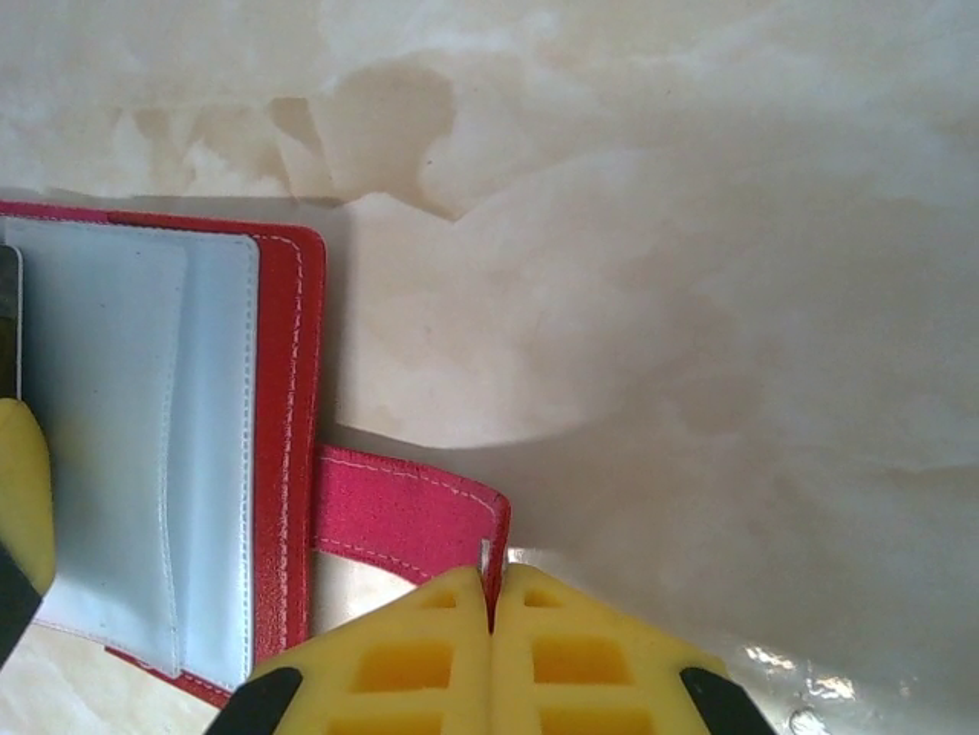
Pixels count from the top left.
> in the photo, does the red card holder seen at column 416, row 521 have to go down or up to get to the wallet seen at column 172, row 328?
up
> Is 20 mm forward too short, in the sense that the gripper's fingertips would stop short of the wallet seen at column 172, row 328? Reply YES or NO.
YES
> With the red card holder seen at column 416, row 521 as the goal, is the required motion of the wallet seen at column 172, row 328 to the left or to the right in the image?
right
